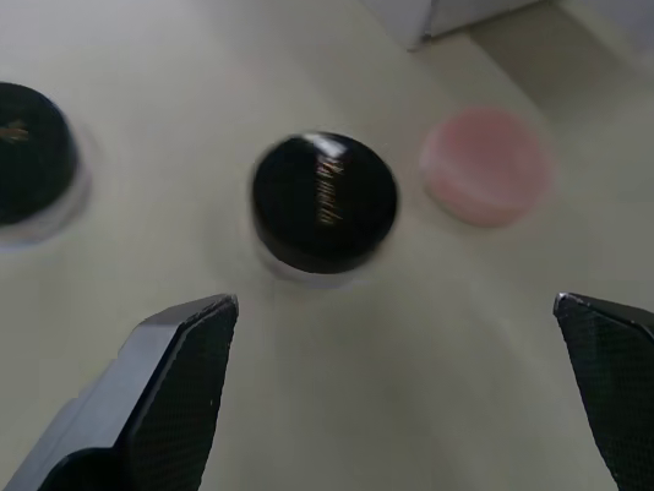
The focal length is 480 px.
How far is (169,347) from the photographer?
0.072m

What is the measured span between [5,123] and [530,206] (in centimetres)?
19.5

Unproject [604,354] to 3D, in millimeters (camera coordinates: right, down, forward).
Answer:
(48, 19, 82)

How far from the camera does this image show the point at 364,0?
25.0 cm

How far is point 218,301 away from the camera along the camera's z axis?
9.6cm

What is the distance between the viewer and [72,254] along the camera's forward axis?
17.8 centimetres

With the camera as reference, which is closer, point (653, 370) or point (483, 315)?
point (653, 370)

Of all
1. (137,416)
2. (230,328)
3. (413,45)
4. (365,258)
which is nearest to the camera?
(137,416)

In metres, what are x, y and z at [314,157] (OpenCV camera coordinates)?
(-0.004, -0.029, 0.164)

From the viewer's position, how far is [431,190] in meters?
0.205

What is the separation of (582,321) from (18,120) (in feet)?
0.570

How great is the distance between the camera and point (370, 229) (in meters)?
0.157

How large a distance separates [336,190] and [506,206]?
8.3 cm

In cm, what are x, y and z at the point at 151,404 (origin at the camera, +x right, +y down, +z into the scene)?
(-2.2, 2.0, 6.3)

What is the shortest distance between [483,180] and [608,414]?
13.6cm

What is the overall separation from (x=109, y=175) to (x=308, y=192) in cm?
8.6

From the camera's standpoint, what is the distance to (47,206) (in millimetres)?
161

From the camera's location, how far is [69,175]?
0.548 ft

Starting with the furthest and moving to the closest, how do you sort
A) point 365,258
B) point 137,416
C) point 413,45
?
point 413,45 > point 365,258 > point 137,416

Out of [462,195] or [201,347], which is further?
[462,195]

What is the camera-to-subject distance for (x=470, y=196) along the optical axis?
199 mm
